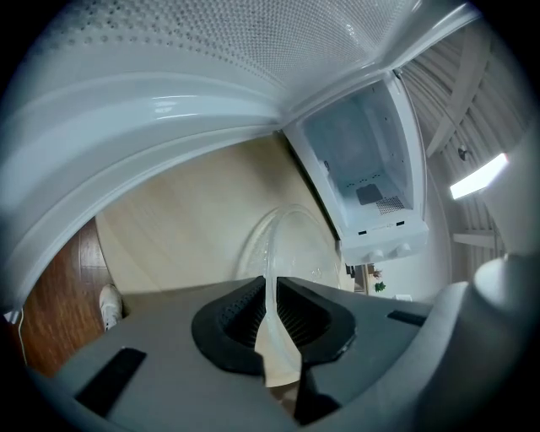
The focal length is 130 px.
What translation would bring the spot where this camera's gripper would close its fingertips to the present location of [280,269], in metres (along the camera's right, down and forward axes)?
(0.004, 0.012, 0.039)

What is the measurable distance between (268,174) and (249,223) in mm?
88

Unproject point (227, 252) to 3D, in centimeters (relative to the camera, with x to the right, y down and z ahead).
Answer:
(-3.8, 3.2, 10.6)

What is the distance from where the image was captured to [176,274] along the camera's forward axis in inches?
2.80

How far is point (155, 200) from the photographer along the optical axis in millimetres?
71

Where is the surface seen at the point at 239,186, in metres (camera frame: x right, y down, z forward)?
(-0.034, -0.033, 0.135)

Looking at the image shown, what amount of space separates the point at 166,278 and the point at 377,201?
457 mm

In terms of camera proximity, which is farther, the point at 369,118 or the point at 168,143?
the point at 369,118

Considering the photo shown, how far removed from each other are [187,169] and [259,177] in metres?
0.091

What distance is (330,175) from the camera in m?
0.373

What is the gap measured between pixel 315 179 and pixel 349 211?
0.590 ft

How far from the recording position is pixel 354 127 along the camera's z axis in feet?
1.087

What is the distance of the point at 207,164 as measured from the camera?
11.0cm

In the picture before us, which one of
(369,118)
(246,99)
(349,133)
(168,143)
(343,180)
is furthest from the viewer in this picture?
(343,180)

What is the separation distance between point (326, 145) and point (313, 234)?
34.2 centimetres

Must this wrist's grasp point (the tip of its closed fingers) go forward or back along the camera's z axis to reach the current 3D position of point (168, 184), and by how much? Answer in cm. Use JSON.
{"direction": "back", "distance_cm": 3.1}

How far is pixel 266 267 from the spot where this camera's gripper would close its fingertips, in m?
0.033

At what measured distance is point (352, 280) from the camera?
47.8cm

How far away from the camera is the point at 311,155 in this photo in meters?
0.237

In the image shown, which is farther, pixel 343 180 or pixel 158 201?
pixel 343 180

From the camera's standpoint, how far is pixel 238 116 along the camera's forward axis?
7.8 centimetres

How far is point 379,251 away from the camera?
275mm

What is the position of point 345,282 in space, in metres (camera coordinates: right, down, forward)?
(0.267, 0.236, 0.385)

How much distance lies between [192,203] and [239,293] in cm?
7.5

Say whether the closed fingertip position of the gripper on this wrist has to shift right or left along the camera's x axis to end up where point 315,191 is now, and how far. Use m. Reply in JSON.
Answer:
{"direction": "right", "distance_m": 0.111}

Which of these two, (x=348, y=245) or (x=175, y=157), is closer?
(x=175, y=157)

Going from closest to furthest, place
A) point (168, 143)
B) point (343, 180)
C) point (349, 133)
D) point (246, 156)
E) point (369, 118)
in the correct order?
1. point (168, 143)
2. point (246, 156)
3. point (369, 118)
4. point (349, 133)
5. point (343, 180)
